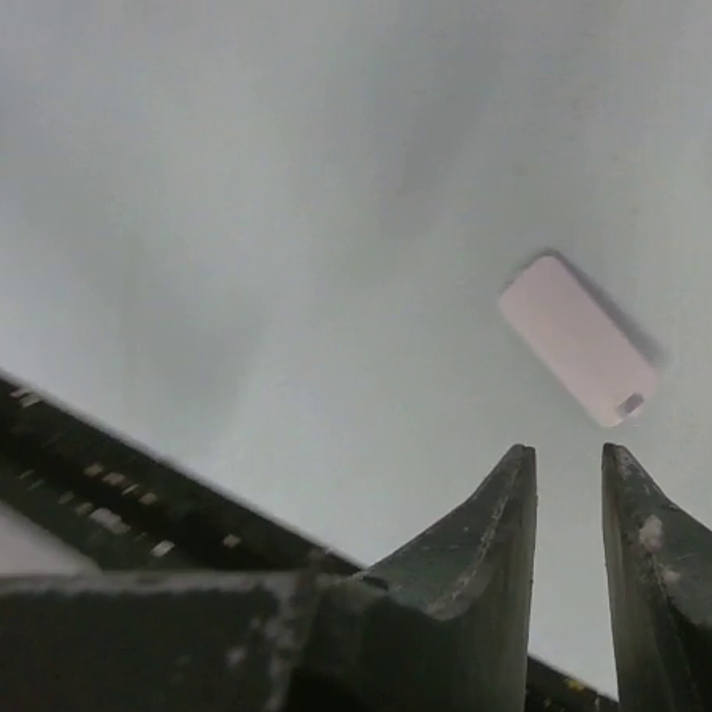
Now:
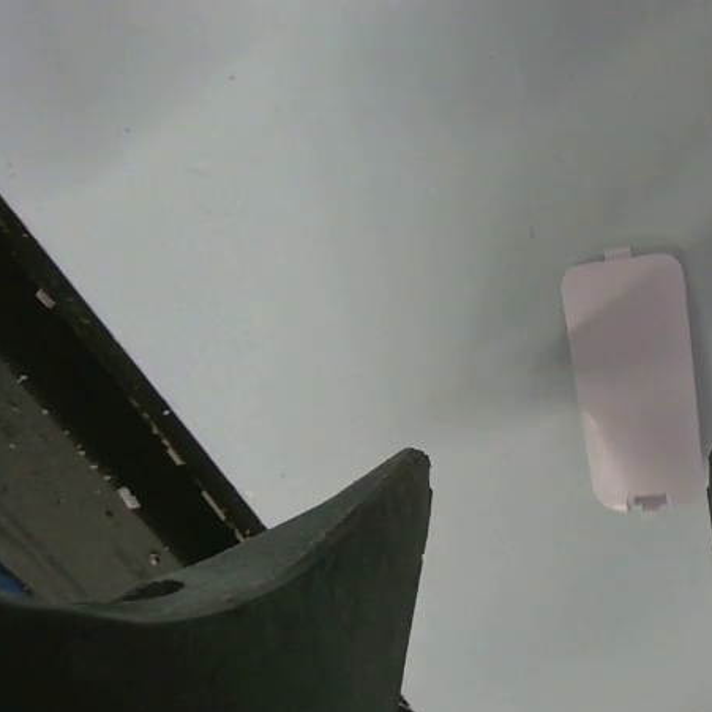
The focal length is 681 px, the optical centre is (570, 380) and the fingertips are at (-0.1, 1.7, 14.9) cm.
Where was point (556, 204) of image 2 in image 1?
[470, 271]
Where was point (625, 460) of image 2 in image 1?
[600, 385]
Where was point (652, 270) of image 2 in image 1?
[541, 269]
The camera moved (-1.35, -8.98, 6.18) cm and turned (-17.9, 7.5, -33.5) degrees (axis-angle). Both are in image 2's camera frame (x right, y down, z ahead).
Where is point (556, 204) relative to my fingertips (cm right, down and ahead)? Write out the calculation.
Same point in image 1: (470, 271)
Lens distortion: small
With the camera's turn undone = (470, 271) rotated by (17.9, -7.5, 33.5) degrees = (519, -32)
Shift in y = -32 - 204 = -236 px
Pixels from centre = -32 - 380 = -412 px
Depth = (focal length × move down - pixels from centre × move ahead) / shift = (681 × (-8.98) - (-412) × 6.18) / (-236) = (-6115.38 - (-2546.16)) / (-236) = -3569.22 / (-236) = 15.1 cm
Right of the camera = (x - centre x) × depth / focal length = (556 - 570) × 15.1 / 681 = -0.3 cm
Down from the camera = (y - centre y) × depth / focal length = (204 - 380) × 15.1 / 681 = -3.9 cm
Offset = (right, down, depth) - fingertips = (-0.3, -3.9, 15.1) - (-0.1, 1.7, 14.9) = (-0.2, -5.6, 0.2) cm
Between the fingers? no
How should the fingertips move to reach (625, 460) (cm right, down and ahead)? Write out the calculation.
Same point in image 1: (600, 385)
Lens distortion: small
With the camera's turn undone = (600, 385) rotated by (17.9, -7.5, 33.5) degrees = (569, 168)
Shift in y = 168 - 460 = -292 px
Pixels from centre = 168 - 380 = -212 px
Depth = (focal length × move down - pixels from centre × move ahead) / shift = (681 × (-8.98) - (-212) × 6.18) / (-292) = (-6115.38 - (-1310.16)) / (-292) = -4805.22 / (-292) = 16.5 cm
Right of the camera = (x - centre x) × depth / focal length = (625 - 570) × 16.5 / 681 = 1.3 cm
Down from the camera = (y - centre y) × depth / focal length = (460 - 380) × 16.5 / 681 = 1.9 cm
Offset = (right, down, depth) - fingertips = (1.3, 1.9, 16.5) - (-0.1, 1.7, 14.9) = (1.4, 0.2, 1.6) cm
Between the fingers? maybe
